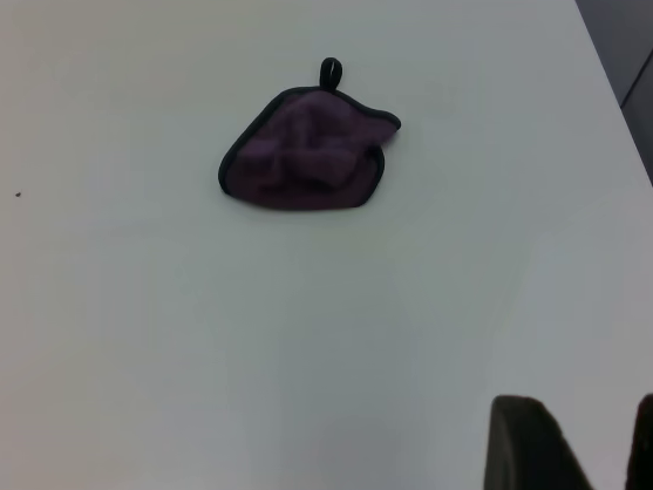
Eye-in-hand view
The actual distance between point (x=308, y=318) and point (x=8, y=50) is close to 40 centimetres.
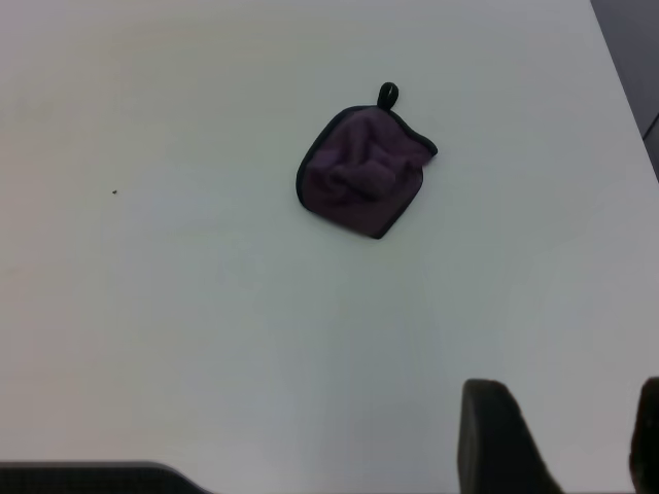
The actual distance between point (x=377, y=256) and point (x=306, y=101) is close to 21 centimetres.
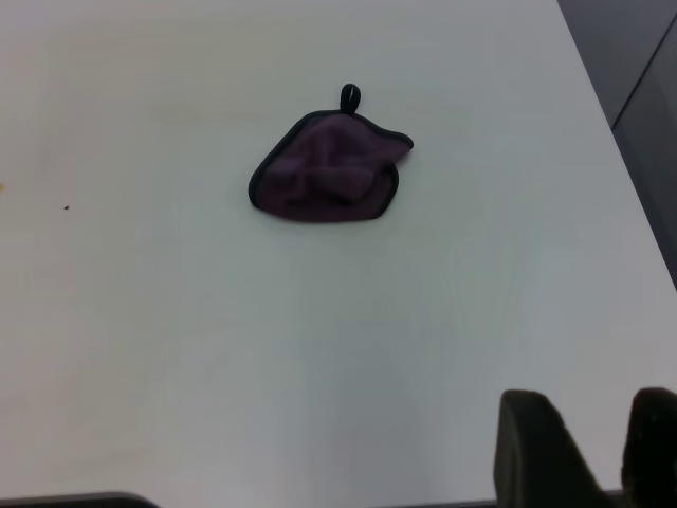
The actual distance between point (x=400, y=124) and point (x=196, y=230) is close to 23 centimetres.
